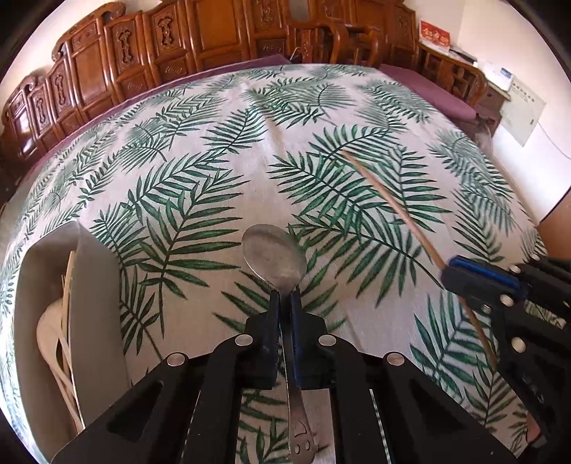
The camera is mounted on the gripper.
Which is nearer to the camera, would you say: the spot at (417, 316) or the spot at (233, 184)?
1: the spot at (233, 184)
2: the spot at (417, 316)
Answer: 2
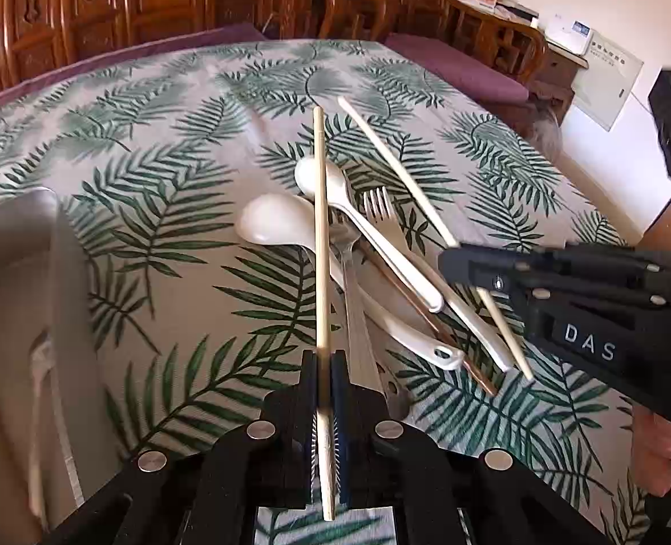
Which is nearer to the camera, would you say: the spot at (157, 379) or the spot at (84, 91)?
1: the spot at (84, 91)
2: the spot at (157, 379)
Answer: 2
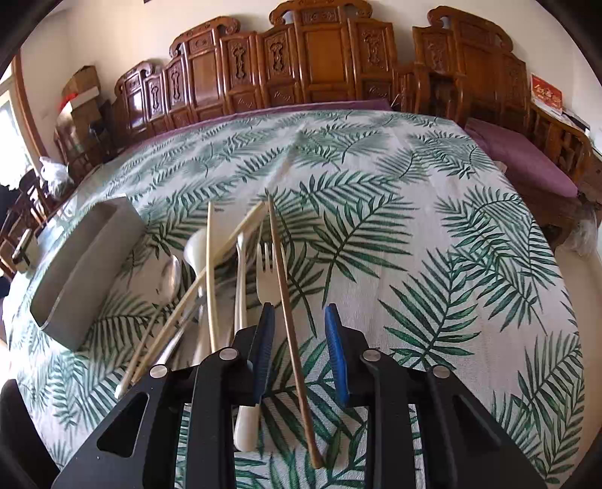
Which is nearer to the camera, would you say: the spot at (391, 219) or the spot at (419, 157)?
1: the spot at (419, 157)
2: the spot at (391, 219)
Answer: 2
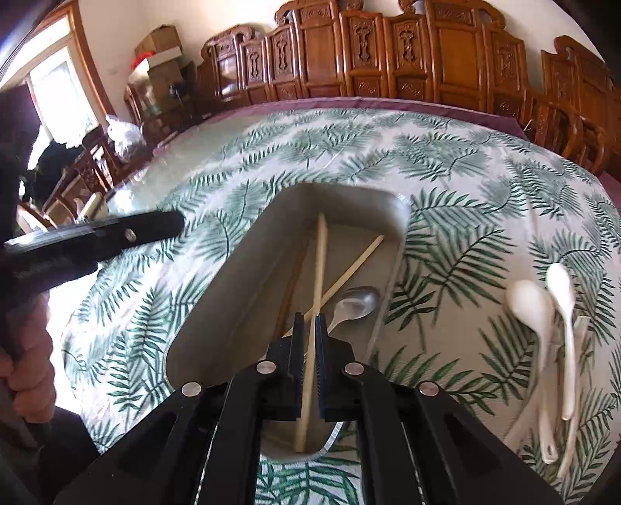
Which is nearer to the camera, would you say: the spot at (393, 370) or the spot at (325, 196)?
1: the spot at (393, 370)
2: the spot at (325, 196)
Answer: 1
